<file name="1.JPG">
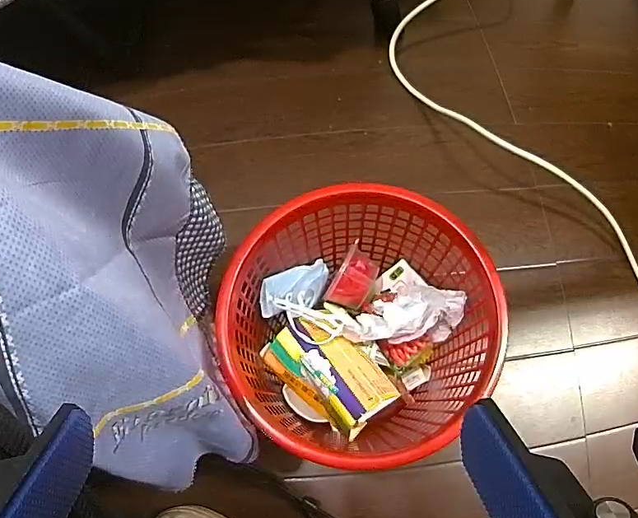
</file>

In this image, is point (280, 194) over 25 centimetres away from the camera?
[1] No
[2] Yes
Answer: [2] Yes
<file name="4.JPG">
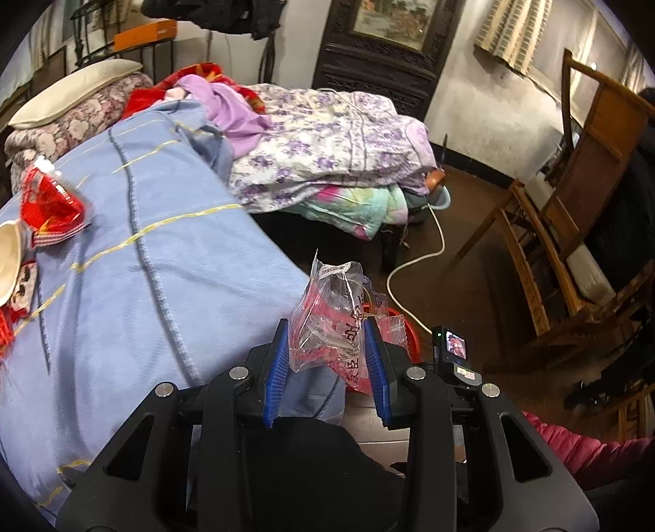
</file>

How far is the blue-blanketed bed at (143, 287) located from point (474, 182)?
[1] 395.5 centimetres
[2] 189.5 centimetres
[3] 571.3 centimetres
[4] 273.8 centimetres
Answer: [2] 189.5 centimetres
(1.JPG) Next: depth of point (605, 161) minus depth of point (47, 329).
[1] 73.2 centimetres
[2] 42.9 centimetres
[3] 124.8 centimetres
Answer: [2] 42.9 centimetres
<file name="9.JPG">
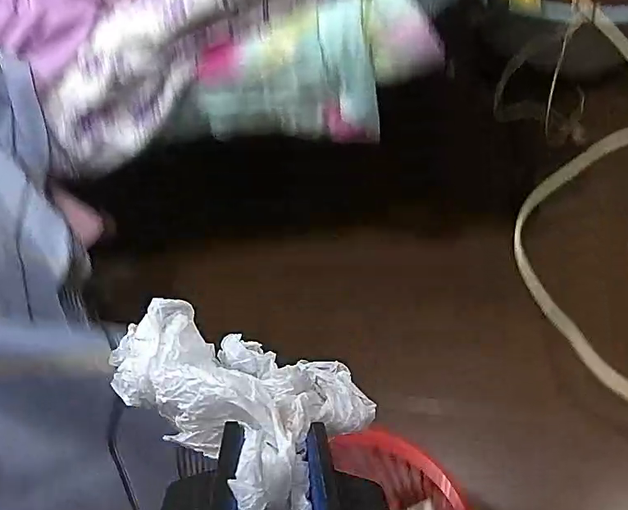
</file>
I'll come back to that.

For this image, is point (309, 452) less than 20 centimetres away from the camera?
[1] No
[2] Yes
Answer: [2] Yes
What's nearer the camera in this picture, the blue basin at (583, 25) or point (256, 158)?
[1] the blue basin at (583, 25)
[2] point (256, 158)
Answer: [1] the blue basin at (583, 25)
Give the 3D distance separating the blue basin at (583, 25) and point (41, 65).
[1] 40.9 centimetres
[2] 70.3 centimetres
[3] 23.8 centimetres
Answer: [2] 70.3 centimetres
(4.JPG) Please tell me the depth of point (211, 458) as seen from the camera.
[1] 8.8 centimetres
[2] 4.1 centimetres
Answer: [2] 4.1 centimetres
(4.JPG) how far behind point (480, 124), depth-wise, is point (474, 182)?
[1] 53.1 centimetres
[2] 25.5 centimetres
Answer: [2] 25.5 centimetres
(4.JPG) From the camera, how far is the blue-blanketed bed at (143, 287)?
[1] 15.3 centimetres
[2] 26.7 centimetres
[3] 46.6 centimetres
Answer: [1] 15.3 centimetres
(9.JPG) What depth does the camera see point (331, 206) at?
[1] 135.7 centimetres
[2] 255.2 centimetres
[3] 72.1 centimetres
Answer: [3] 72.1 centimetres
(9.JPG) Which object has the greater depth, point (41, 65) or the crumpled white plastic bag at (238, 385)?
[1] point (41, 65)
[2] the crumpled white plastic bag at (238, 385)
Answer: [1] point (41, 65)
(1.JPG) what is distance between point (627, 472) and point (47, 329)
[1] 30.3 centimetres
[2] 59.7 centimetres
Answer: [2] 59.7 centimetres
